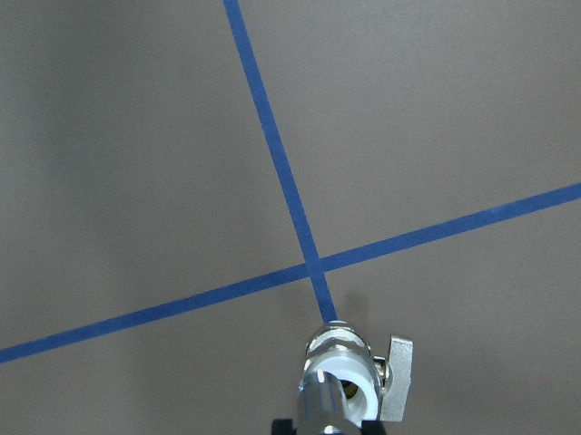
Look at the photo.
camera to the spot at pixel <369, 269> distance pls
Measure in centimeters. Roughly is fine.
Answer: 29 centimeters
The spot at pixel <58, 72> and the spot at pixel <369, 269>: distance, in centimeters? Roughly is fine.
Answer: 27 centimeters
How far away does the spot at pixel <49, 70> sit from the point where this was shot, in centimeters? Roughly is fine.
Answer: 31 centimeters
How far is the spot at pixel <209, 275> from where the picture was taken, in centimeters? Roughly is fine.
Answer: 30 centimeters
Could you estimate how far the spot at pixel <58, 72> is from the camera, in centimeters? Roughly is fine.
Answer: 31 centimeters
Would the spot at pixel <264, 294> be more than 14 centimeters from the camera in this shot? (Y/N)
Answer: Y
